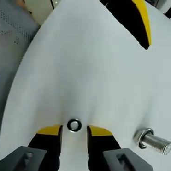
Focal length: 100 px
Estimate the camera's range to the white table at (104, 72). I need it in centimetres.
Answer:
14.1 cm.
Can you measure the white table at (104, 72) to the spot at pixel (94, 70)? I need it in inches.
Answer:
0.6 in.
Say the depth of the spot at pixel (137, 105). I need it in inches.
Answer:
5.5 in.
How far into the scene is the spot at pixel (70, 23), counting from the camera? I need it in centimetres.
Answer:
14.9 cm.
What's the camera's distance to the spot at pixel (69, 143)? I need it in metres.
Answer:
0.120 m.
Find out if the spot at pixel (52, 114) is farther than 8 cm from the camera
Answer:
Yes.
